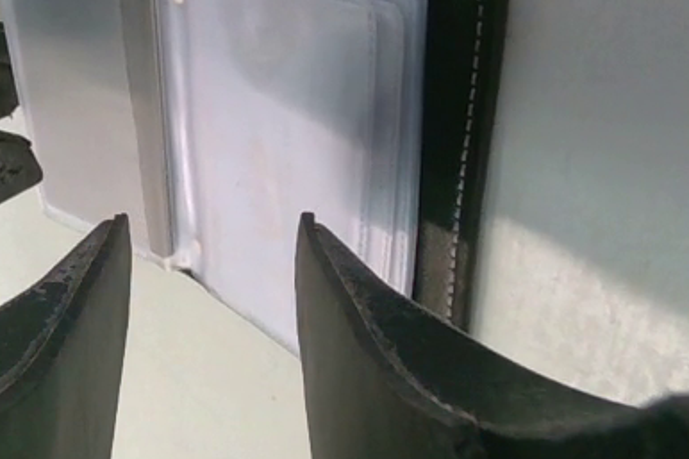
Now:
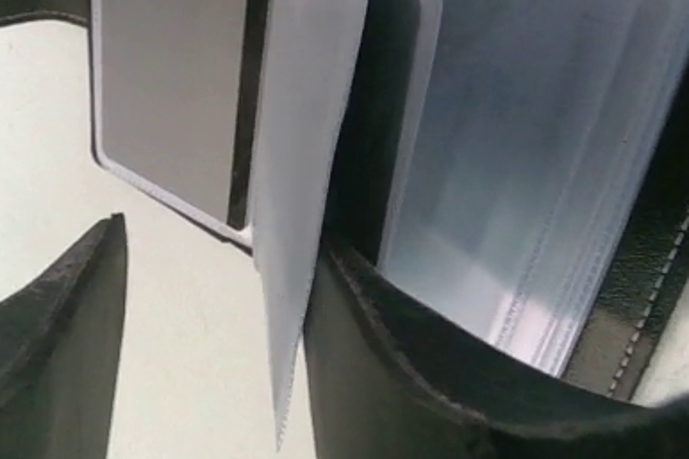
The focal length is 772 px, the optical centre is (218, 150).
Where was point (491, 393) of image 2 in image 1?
on the gripper
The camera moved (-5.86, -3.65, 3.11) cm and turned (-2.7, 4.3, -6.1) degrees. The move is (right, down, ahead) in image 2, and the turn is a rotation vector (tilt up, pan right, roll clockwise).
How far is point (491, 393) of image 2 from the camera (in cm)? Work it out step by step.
Same point in image 1: it moves with the camera, so can't triangulate
Depth ≈ 7.1 cm
